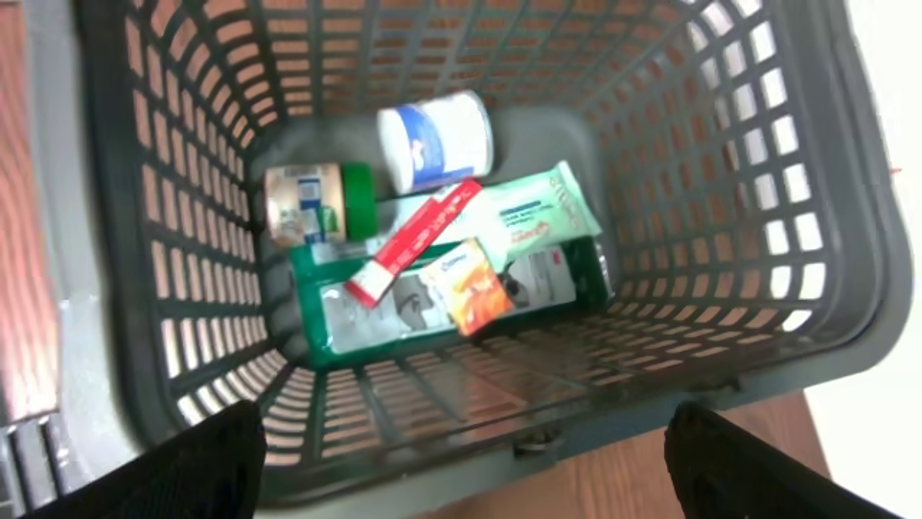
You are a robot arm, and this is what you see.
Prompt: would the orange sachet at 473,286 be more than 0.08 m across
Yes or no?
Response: no

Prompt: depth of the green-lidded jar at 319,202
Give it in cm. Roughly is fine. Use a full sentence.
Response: From where the picture was taken, the green-lidded jar at 319,202 is about 36 cm away.

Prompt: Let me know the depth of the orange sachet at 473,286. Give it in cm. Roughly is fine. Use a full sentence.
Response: From the lens, the orange sachet at 473,286 is about 42 cm away.

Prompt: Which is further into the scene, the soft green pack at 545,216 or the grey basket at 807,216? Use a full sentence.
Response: Of the soft green pack at 545,216 and the grey basket at 807,216, the more distant from the viewpoint is the soft green pack.

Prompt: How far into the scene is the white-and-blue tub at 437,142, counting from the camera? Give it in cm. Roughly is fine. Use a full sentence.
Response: The camera sees the white-and-blue tub at 437,142 at a depth of 39 cm.

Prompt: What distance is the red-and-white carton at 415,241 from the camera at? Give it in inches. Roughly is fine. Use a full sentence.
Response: The red-and-white carton at 415,241 has a depth from the camera of 17 in.

